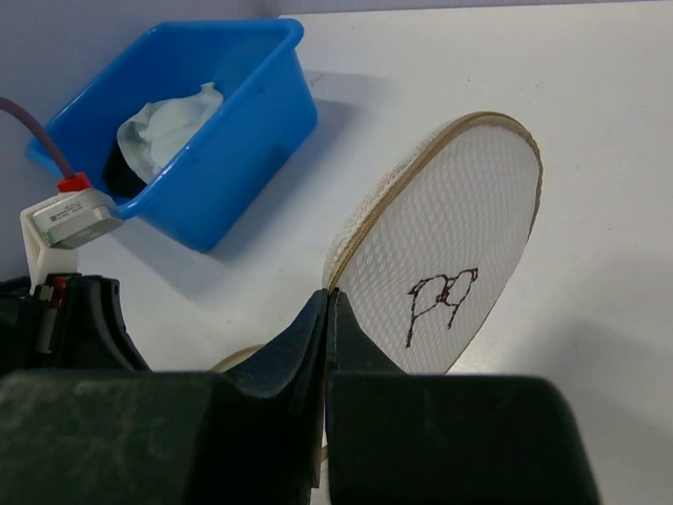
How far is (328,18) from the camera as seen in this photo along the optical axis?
735 millimetres

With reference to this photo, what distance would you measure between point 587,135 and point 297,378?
414 mm

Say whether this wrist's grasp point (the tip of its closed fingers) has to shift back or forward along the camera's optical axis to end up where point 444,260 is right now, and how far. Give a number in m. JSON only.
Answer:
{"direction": "forward", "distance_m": 0.034}

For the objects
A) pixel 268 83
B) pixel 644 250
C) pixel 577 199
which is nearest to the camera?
pixel 644 250

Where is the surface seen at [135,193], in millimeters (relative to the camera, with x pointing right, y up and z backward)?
(-328, 90, -641)

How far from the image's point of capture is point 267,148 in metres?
0.508

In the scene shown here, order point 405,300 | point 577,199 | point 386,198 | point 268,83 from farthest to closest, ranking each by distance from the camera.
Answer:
point 268,83, point 577,199, point 405,300, point 386,198

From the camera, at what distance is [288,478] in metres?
0.065

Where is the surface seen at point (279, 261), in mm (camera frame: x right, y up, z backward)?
(-73, -12, -457)

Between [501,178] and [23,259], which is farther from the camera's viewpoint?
[23,259]

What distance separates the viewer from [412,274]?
0.172 metres

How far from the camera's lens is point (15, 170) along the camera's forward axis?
2.055ft

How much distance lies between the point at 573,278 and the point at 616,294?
0.031 m

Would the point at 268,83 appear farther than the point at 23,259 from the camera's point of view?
No

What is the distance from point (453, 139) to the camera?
161 millimetres

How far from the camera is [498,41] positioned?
20.24 inches

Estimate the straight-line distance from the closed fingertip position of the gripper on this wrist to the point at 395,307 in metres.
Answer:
0.037

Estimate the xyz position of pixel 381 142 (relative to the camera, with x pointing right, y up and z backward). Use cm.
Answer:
(4.3, 13.0, -49.6)

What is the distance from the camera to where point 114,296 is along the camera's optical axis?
0.311 metres

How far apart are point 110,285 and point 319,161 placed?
11.54 inches

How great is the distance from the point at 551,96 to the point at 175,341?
1.587 ft

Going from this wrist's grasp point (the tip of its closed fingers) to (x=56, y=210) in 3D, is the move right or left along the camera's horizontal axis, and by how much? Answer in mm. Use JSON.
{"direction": "left", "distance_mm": 183}

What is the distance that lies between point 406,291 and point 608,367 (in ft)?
0.640

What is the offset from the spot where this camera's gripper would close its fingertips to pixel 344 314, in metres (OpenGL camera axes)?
(0.005, 0.000, 0.032)

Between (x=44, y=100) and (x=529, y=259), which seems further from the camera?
(x=44, y=100)

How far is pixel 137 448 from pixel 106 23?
0.822 m

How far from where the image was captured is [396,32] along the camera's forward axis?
62.0 cm
